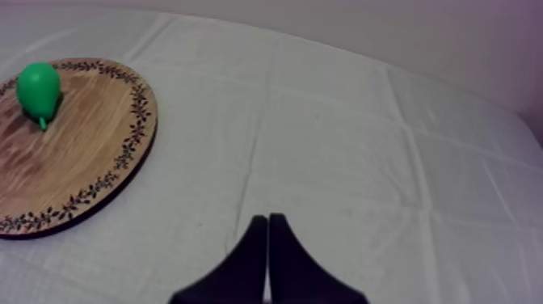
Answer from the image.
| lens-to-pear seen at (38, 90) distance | 28.0 cm |
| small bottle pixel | not in view |
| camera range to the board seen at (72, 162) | 28.3 cm |
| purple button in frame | nope |
